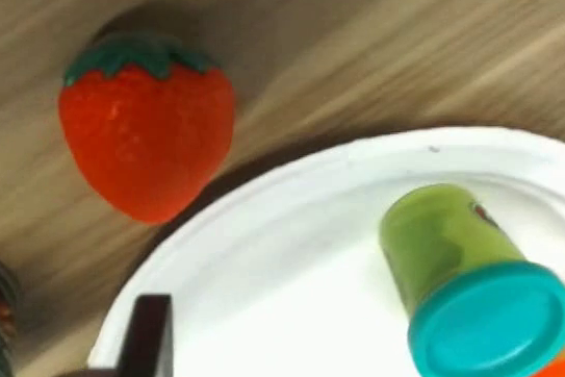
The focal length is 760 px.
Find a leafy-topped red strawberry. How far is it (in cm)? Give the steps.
Location: (146, 140)
Edge pixels: (77, 55), (211, 179)
Size in the image = √((211 - 77)² + (179 - 55)²) = 183 px
Actual size ≈ 4.6 cm
Distance = focal length × actual size / size in the image = 760 × 4.6 / 183 = 19.1 cm
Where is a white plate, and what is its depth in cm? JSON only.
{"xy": [283, 294], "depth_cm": 27.6}
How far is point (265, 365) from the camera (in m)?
0.30
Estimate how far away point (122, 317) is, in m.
0.24
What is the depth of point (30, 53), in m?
0.21
